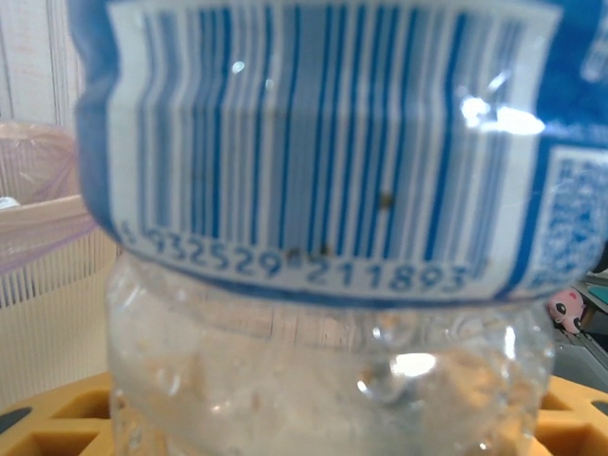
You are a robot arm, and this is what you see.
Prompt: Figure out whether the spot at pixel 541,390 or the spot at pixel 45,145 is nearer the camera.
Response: spot at pixel 541,390

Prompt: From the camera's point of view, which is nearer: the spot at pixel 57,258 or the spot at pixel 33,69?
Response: spot at pixel 57,258

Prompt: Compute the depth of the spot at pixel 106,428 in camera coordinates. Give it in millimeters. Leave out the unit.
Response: 59

